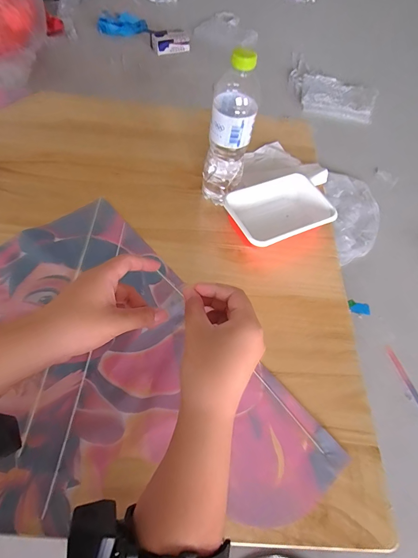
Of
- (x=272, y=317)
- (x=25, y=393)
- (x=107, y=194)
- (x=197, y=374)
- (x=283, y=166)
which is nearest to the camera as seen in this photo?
(x=197, y=374)

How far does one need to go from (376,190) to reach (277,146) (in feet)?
3.492

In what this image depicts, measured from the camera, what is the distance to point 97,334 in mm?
293

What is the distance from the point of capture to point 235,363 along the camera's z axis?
27.3 centimetres

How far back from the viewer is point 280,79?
1.796m

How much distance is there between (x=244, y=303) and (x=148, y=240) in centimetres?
24.0

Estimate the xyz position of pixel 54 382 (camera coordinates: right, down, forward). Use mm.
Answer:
(-184, 124, 379)

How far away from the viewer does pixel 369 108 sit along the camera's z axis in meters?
1.695

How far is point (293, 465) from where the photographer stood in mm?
372

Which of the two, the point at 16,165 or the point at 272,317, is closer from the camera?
the point at 272,317

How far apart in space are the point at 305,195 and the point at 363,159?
1.273 metres

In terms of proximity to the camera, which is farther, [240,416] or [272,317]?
[272,317]

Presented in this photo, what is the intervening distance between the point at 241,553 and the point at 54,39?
252.1cm

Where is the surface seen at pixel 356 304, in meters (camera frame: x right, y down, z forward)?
(0.488, 0.086, 1.086)

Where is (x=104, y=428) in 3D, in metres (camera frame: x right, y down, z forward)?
(-0.119, 0.171, 0.363)

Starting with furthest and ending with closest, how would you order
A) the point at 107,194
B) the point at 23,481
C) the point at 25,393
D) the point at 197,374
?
1. the point at 107,194
2. the point at 25,393
3. the point at 23,481
4. the point at 197,374

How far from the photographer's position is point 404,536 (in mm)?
764

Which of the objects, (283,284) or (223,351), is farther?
(283,284)

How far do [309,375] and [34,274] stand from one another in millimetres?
398

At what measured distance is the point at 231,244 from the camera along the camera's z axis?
0.514 metres

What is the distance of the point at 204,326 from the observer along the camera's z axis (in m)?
0.303

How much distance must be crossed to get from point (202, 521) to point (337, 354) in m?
0.293

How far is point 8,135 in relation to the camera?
1.952 feet
